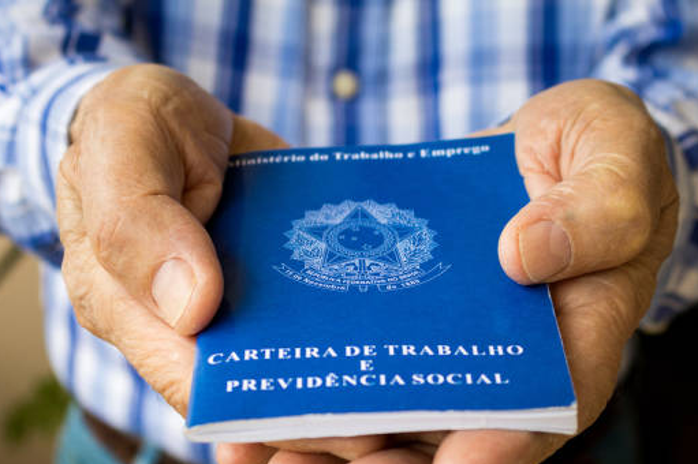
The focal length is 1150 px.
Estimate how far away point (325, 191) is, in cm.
36.9
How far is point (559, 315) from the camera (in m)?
0.33
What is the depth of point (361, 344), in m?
0.32
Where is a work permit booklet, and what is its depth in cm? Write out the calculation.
Pixel: (376, 299)
Edges: (226, 296), (551, 302)
Apparent size = √((551 − 226)² + (302 − 296)²) = 325 px
True size ≈ 9.3 cm
Depth = focal length × true size / apparent size = 1150 × 9.3 / 325 = 32.9 cm
